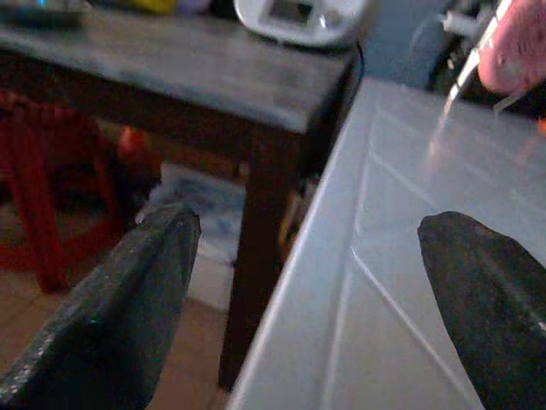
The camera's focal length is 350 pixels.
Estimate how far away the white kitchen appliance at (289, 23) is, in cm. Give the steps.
Physical size ≈ 25.4 cm
Edges: (243, 23), (365, 23)
Size in pixels = 365 - 243 = 122 px
Distance = focal length × physical size / size in pixels = 350 × 25.4 / 122 = 72.9 cm
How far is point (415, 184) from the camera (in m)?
0.29
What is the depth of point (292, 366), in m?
0.14
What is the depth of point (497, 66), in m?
0.54
